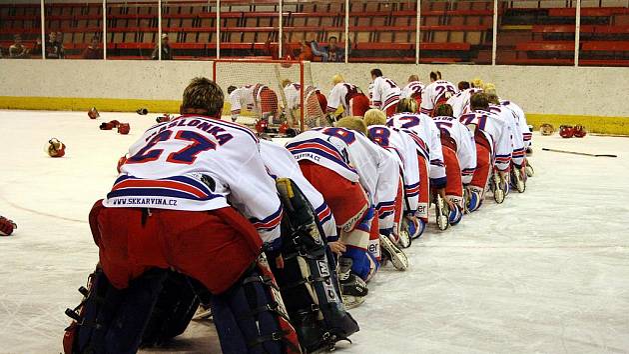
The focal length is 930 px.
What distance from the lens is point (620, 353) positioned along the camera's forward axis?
10.9ft

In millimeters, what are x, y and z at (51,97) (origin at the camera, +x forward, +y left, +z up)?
(19125, 5425, 1637)

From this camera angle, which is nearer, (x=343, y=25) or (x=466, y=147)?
(x=466, y=147)

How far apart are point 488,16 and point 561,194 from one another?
8147 millimetres

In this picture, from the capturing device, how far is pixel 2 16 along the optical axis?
781 inches

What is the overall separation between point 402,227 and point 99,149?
6298 mm

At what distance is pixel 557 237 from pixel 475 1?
399 inches

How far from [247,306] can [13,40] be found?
17879 millimetres

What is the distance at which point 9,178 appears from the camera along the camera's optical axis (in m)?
8.21

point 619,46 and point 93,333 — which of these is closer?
point 93,333

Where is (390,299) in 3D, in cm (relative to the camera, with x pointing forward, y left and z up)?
(408, -34, -54)

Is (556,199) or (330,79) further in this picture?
(330,79)

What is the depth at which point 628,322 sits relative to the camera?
3.77 metres

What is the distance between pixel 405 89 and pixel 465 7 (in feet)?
10.7

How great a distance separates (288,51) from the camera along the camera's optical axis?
17156mm

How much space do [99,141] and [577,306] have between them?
352 inches

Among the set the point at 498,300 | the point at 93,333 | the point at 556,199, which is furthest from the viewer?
the point at 556,199

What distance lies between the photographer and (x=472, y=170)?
6.50 m

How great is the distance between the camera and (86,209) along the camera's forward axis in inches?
256

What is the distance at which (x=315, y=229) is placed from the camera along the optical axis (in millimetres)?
3256

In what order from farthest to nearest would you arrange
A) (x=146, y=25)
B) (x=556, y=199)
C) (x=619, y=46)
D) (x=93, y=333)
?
(x=146, y=25), (x=619, y=46), (x=556, y=199), (x=93, y=333)

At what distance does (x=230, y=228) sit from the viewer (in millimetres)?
2766

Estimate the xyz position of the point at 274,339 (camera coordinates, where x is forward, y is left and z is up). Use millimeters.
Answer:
(2816, 123, -493)
